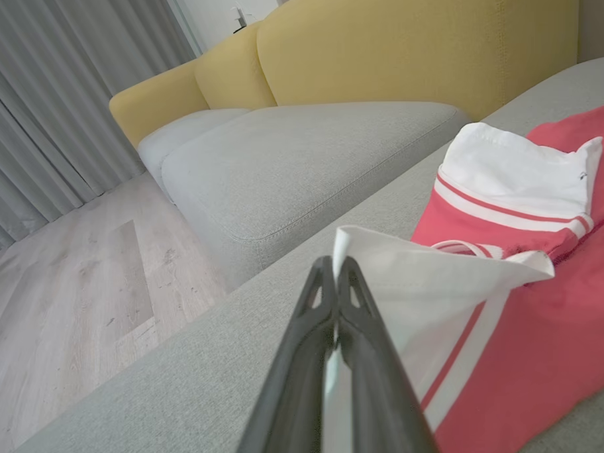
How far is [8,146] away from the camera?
2.747 m

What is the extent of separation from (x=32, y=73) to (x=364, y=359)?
360.0 centimetres

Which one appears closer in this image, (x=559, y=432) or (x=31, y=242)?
(x=559, y=432)

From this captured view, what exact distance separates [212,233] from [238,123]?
0.735 metres

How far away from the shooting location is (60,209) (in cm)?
301.4

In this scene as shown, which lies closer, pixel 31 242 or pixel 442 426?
pixel 442 426

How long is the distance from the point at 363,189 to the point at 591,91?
333mm

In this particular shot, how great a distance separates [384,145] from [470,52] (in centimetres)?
27.9

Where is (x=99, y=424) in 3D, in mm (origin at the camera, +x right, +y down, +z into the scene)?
(-164, 161, 263)

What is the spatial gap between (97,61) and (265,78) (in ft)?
7.090

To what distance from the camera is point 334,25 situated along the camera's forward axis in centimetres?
92.5

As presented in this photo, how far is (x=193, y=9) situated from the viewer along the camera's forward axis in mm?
2599

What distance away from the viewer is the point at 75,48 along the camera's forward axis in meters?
2.780

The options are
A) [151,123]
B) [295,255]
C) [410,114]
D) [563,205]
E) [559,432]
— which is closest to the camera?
[559,432]

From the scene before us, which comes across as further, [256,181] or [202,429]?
[256,181]

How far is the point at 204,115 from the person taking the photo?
6.508ft

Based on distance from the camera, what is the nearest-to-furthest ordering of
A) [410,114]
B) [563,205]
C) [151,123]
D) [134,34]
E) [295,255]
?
1. [563,205]
2. [295,255]
3. [410,114]
4. [151,123]
5. [134,34]

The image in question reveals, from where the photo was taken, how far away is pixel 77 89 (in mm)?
2863

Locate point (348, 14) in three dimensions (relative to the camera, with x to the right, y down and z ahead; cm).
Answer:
(12.1, -55.9, 85.8)

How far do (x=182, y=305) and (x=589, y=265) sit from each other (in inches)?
42.27

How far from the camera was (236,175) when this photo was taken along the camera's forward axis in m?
0.737

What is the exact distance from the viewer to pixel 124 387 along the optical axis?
0.290m

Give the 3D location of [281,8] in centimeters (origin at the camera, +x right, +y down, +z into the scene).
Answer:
(-7.6, -80.4, 122.8)
